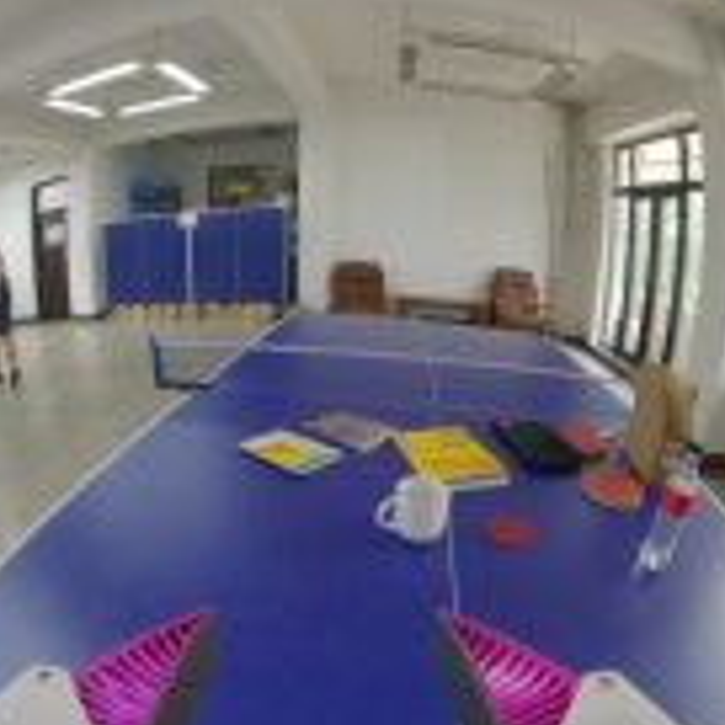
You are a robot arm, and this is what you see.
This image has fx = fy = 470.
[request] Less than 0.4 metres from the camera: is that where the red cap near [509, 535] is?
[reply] no
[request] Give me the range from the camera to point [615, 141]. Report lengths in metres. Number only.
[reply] 4.91
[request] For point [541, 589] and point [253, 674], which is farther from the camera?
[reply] point [541, 589]
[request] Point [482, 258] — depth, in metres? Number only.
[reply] 6.48
